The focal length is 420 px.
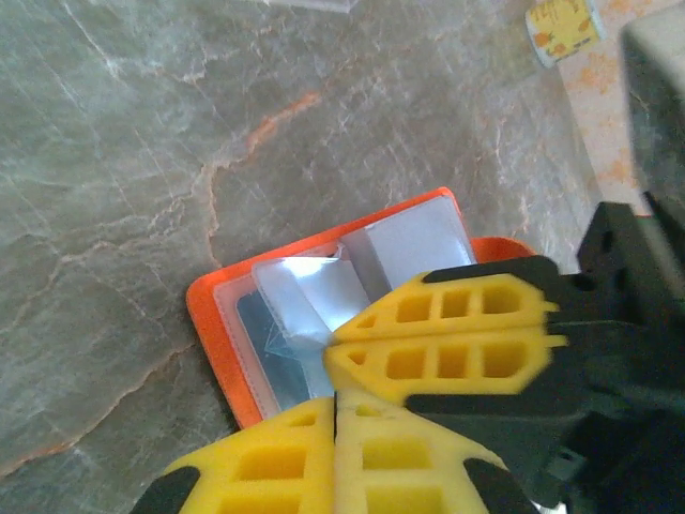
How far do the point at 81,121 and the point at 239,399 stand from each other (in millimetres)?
91

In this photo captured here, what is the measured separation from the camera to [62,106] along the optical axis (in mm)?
114

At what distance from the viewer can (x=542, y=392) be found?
9.1 cm

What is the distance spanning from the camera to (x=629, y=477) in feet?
0.320

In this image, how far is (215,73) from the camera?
15.4 centimetres

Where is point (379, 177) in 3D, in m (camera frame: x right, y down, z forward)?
(0.021, -0.041, 0.213)

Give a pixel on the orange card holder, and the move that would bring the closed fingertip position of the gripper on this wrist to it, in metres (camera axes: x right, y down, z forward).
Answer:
[206, 311], offset (-0.040, -0.019, 0.030)

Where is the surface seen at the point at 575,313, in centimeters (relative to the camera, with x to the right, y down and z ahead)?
(5.9, 1.4, 10.4)

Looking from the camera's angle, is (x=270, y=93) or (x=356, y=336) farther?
(x=270, y=93)

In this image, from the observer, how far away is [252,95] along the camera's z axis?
0.164 metres

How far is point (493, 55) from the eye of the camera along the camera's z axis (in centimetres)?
38.8

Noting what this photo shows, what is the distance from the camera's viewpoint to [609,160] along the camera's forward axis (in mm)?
593

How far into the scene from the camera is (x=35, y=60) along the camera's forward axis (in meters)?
0.112

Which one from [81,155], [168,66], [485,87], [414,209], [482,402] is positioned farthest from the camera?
[485,87]

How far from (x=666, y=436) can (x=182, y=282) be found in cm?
12.6

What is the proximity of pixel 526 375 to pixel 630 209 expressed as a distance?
0.071 meters

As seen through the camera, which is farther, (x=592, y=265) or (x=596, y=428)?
(x=592, y=265)

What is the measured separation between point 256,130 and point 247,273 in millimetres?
60
